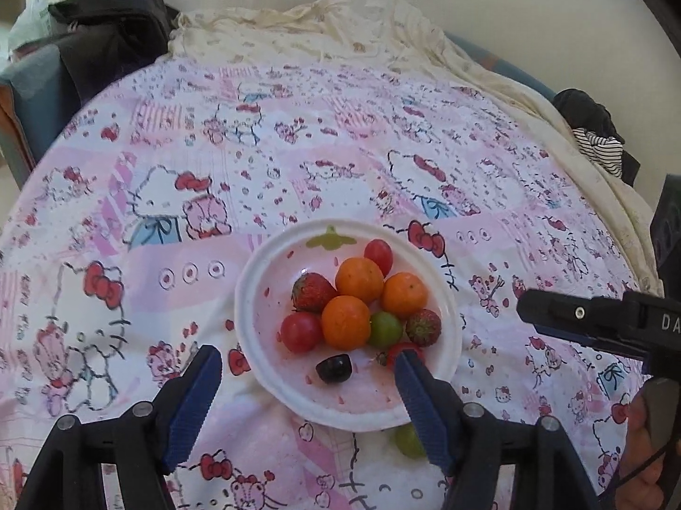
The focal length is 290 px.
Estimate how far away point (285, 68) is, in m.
0.60
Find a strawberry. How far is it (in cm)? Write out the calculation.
Position in the image: (314, 291)
Opposite edges: (295, 309), (325, 278)
Size in pixels = √((325 - 295)² + (309 - 278)²) = 43 px
True size ≈ 3.5 cm
Depth = focal length · true size / size in pixels = 290 · 3.5 / 43 = 23.6 cm
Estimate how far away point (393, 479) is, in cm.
16.8
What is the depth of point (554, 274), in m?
0.29
